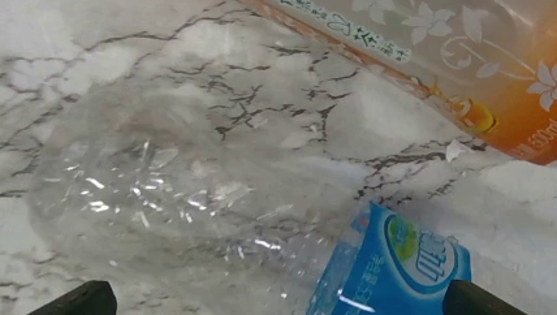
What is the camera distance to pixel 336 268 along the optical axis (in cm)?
19.8

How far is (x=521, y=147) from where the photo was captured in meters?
0.173

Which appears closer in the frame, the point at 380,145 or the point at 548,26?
the point at 548,26

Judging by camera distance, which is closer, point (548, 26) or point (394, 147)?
point (548, 26)

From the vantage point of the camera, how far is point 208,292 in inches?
9.49

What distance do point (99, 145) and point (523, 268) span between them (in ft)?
0.598

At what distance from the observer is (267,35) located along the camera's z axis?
22.5 centimetres

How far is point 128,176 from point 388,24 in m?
0.128

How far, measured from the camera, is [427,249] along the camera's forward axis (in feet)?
0.594

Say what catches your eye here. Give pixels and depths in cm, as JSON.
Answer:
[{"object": "blue label", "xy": [383, 313], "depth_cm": 16.8}]

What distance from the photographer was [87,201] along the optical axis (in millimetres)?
242

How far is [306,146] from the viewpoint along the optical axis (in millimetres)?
229

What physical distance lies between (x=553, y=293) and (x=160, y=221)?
0.547 feet

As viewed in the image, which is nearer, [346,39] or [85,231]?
[346,39]

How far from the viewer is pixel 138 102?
23.4 centimetres

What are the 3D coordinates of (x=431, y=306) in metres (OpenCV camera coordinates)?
(0.047, 0.046, 0.168)

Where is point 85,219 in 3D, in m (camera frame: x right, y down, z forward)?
(-0.083, 0.027, 0.243)

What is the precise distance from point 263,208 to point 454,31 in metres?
0.108
